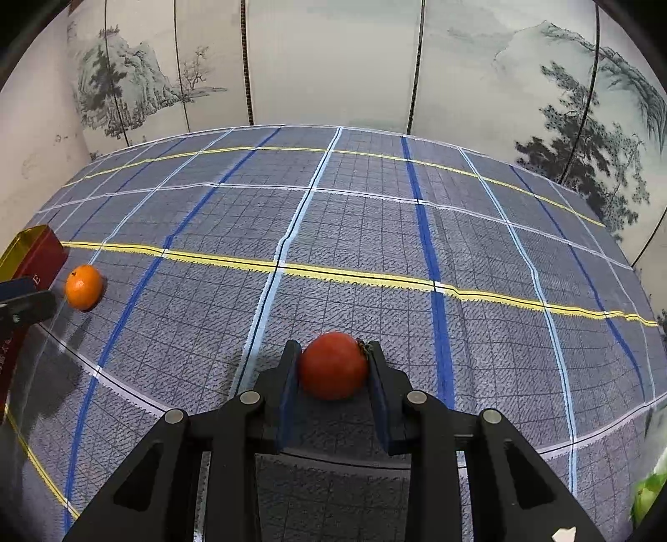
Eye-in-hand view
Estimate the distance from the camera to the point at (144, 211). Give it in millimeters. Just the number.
222
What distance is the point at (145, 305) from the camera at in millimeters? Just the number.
144
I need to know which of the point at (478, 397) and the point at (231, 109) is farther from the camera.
point at (231, 109)
